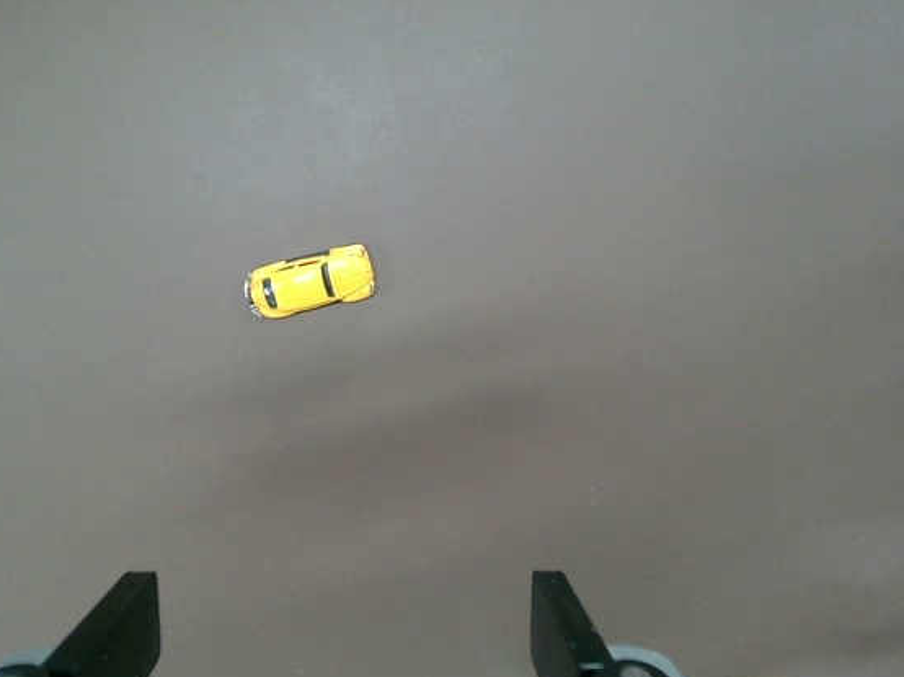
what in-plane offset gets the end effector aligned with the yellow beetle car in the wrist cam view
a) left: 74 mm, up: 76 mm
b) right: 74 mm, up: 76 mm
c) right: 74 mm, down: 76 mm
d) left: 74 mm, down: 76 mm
a
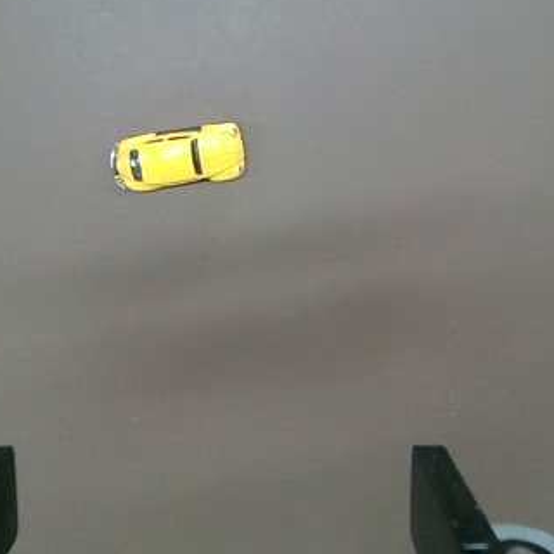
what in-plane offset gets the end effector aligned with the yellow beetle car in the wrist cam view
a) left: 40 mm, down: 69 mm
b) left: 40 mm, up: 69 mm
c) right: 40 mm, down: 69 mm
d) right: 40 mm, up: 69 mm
b
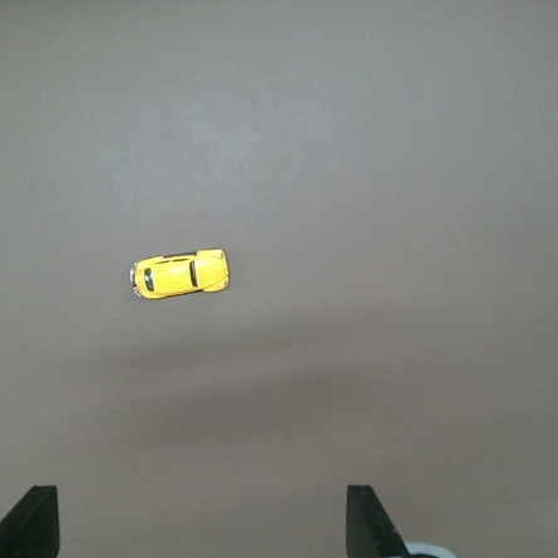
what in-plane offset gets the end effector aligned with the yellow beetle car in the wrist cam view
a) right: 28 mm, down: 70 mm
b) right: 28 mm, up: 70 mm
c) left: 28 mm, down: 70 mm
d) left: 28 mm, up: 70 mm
d
